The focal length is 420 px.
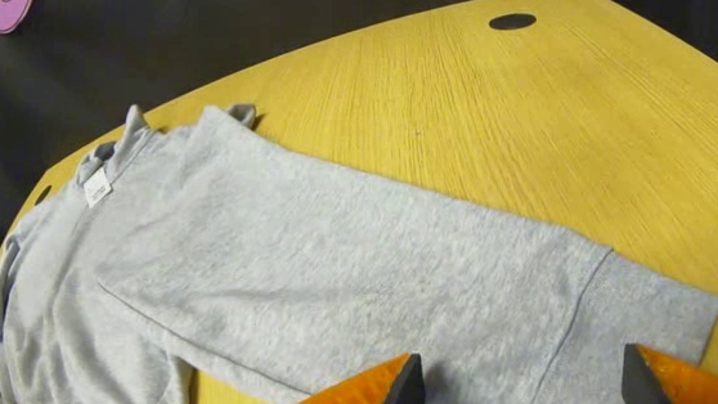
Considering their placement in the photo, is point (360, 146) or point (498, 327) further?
point (360, 146)

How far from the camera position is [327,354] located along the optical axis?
189mm

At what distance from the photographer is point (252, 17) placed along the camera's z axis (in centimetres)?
57.5

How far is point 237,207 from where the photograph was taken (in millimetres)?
307

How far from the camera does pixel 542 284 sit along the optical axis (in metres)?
0.170

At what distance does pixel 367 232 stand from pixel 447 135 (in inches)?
4.57

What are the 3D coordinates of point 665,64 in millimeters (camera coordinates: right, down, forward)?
(266, -145, 277)

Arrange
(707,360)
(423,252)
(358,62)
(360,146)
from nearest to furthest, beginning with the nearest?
(707,360), (423,252), (360,146), (358,62)

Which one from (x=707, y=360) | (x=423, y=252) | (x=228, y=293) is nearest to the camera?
(x=707, y=360)

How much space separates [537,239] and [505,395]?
0.089 m

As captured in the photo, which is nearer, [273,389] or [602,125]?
[273,389]

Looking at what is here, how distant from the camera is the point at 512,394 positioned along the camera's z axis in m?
0.141

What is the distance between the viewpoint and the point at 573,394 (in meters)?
0.131

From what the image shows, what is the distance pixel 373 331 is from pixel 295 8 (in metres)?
0.556

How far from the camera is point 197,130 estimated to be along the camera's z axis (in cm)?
41.5

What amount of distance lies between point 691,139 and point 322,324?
26.3 centimetres

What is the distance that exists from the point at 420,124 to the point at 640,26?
0.300 metres

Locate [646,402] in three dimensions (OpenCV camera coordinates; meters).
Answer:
(0.079, 0.073, 0.090)

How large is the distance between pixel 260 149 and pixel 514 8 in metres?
0.402

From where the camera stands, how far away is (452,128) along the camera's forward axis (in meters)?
0.308

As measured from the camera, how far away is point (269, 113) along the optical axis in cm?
45.5

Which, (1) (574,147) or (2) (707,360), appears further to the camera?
(1) (574,147)

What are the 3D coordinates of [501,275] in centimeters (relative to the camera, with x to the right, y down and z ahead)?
(6.5, 4.0, 18.4)
